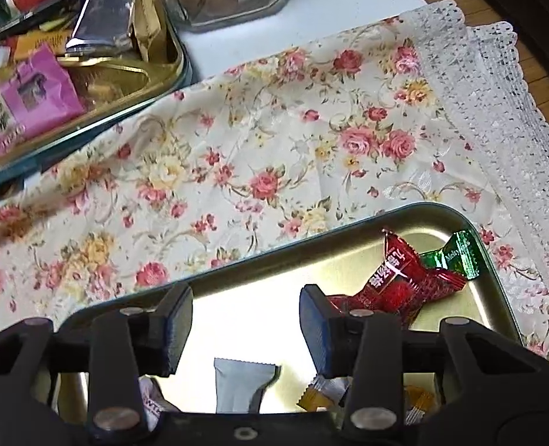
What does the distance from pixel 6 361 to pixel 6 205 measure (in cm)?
30.4

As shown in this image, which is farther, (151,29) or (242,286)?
(151,29)

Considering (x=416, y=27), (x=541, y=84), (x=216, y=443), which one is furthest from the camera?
(x=541, y=84)

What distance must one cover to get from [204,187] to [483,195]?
21.8cm

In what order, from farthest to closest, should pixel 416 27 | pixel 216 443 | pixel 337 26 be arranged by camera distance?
pixel 337 26 → pixel 416 27 → pixel 216 443

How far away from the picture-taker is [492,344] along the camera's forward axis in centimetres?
8.0

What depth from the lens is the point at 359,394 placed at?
67mm

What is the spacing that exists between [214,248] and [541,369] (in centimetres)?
27.5

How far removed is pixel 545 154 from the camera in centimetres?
31.2

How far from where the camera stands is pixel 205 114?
35.0 centimetres

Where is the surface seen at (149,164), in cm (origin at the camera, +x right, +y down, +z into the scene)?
(-10.6, -4.9, 35.9)

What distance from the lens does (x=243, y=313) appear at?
302 mm

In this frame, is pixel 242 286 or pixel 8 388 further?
pixel 242 286

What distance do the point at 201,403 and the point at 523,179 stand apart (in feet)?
0.954

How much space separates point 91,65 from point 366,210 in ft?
0.869

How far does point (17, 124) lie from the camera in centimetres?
33.4

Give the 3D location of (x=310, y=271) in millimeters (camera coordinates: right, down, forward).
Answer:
(25, 34, 307)

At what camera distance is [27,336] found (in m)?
0.078

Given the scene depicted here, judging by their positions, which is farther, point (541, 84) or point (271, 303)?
point (541, 84)

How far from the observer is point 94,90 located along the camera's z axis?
354mm

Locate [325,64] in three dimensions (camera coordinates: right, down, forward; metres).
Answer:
(0.043, -0.129, 0.341)

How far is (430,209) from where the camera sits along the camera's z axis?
0.287 metres
